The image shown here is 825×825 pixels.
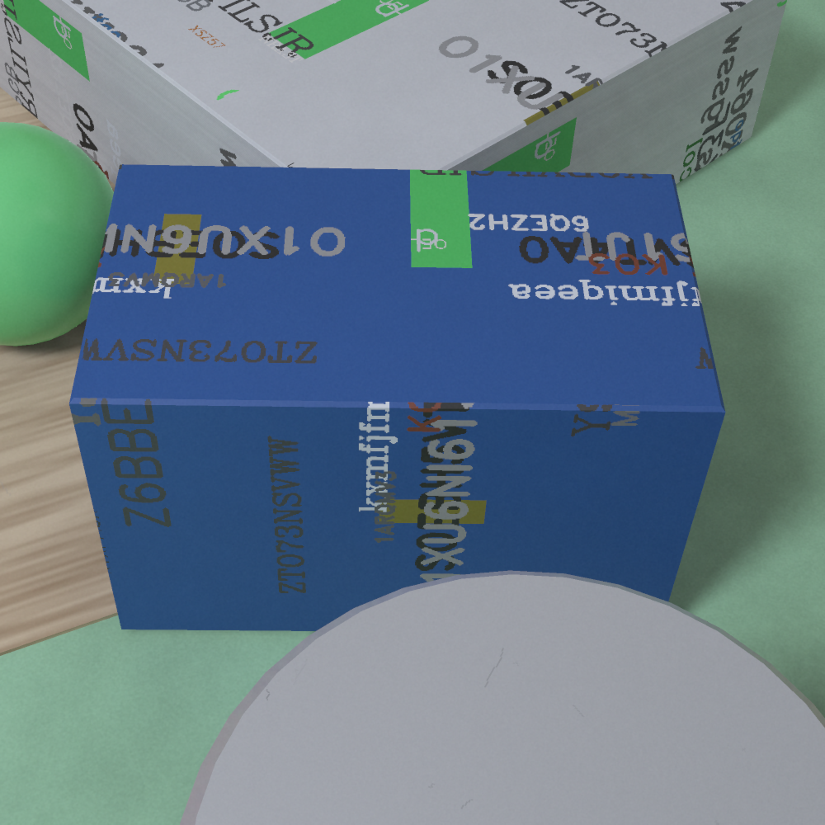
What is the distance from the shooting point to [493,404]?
0.828ft

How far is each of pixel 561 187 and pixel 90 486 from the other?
11.7 centimetres

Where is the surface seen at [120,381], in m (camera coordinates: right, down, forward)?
(-0.054, -0.006, 0.253)

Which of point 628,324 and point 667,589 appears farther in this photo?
point 667,589

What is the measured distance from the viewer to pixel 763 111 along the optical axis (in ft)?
1.468

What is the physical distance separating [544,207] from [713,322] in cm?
10.7

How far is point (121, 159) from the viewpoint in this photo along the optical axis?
15.61 inches

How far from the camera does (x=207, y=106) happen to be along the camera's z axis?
1.123ft

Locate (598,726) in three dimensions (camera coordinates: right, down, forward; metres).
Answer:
(0.021, 0.036, 0.158)

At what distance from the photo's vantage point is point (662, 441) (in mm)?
260

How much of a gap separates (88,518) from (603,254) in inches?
5.44

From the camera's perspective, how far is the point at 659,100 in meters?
0.381

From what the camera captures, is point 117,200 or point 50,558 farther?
point 50,558

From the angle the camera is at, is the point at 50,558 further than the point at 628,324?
Yes

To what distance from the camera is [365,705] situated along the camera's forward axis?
159mm

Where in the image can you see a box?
[388,387]

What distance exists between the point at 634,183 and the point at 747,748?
0.165 m

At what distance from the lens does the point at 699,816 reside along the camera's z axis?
0.151 m
